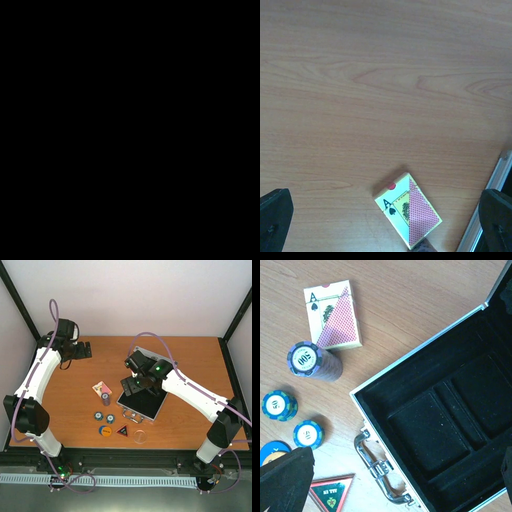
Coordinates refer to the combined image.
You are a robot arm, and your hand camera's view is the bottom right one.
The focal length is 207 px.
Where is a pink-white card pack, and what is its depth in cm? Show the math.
Pixel: (332, 315)
Edges: (326, 285), (338, 348)
Apparent size = sqrt((338 - 326)^2 + (348 - 285)^2) = 64 px
Actual size: about 9.0 cm
Depth = focal length * actual size / apparent size = 207 * 9.0 / 64 = 29.1 cm
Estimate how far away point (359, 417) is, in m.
0.29
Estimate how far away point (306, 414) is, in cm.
29.2
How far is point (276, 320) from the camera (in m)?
0.30
